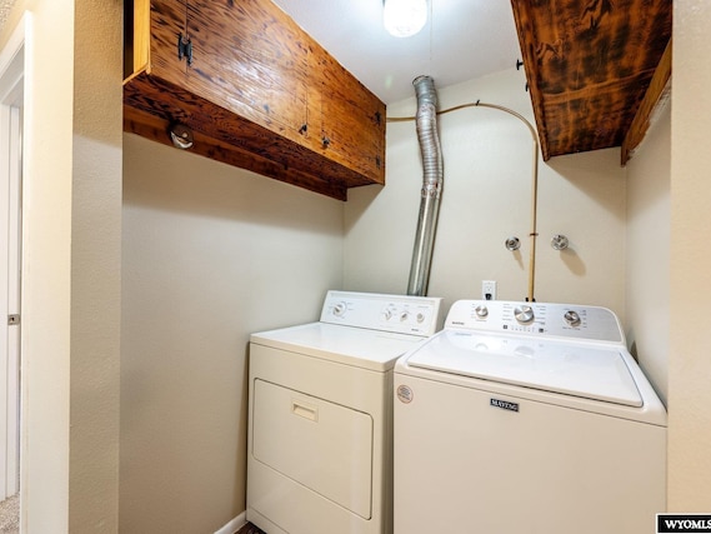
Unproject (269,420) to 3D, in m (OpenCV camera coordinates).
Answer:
(-0.42, 0.75, 1.46)

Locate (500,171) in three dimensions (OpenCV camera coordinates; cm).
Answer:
(83, -54, 176)

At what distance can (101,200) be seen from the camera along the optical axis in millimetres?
845

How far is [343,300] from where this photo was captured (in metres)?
1.98

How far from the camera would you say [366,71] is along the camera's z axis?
5.80ft

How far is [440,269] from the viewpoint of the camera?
1.92 metres

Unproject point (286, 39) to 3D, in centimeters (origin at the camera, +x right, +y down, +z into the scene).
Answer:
(-31, -101, 133)

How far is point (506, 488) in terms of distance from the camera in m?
0.90

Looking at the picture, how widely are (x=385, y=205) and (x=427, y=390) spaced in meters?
1.38

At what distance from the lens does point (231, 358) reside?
1509 mm

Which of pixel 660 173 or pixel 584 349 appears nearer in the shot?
pixel 660 173

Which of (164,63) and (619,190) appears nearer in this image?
(164,63)

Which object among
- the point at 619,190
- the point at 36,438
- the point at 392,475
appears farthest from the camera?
the point at 619,190

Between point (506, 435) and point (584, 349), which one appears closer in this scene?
point (506, 435)

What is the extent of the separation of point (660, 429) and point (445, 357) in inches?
22.3

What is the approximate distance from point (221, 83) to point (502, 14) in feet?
4.06

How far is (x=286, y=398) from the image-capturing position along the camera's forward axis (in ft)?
4.60

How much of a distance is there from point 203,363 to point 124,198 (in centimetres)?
77

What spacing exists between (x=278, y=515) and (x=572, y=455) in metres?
1.29

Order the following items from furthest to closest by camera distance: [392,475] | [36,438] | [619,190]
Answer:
[619,190]
[392,475]
[36,438]

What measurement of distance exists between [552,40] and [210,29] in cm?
109

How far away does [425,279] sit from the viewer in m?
1.92

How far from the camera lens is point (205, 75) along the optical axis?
1.03 metres
